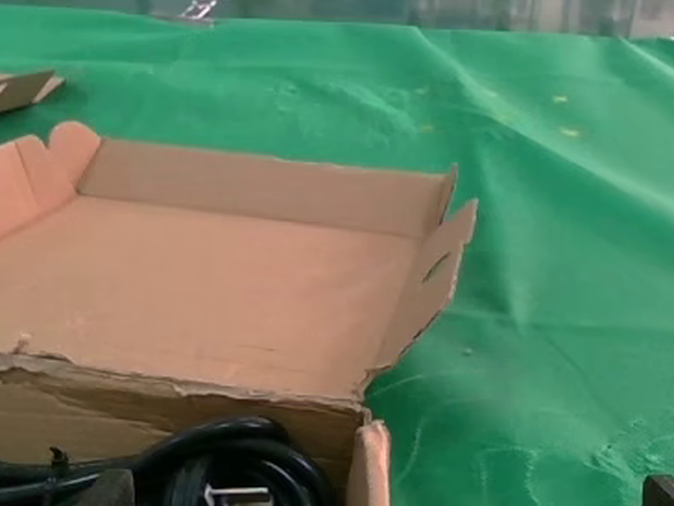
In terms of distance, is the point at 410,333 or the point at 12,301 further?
the point at 12,301

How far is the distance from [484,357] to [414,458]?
0.067m

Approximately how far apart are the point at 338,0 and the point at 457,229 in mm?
2720

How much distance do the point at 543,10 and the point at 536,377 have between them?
106.51 inches

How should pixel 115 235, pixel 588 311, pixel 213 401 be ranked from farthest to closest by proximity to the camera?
pixel 115 235 > pixel 588 311 > pixel 213 401

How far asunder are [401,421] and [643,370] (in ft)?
0.386

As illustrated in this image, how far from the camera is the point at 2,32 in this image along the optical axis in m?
0.712

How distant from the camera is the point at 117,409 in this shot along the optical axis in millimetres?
293

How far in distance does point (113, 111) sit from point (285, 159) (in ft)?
0.608

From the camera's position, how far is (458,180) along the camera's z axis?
0.477 m

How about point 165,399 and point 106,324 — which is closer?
point 165,399

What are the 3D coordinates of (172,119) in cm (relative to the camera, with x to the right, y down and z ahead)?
(-12.6, -10.3, 55.4)

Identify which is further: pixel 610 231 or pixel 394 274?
pixel 610 231

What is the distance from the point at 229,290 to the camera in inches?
14.18

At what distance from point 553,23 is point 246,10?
1.196 meters

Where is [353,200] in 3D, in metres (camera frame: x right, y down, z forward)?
(0.010, -0.032, 0.440)

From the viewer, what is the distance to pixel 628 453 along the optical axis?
30.0 centimetres

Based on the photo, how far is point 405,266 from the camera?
393mm

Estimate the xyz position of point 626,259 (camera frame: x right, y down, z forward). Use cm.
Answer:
(16.4, 0.4, 40.4)

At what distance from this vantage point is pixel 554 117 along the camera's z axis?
54.8 centimetres

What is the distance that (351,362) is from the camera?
30.3 centimetres

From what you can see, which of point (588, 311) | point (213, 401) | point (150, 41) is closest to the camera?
point (213, 401)

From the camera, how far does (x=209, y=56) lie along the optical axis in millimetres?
653
